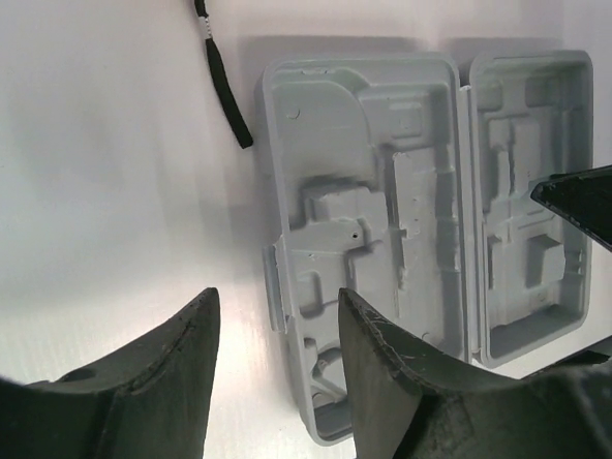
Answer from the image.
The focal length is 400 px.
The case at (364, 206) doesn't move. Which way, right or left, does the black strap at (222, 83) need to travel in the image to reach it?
right
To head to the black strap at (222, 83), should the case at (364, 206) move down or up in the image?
up
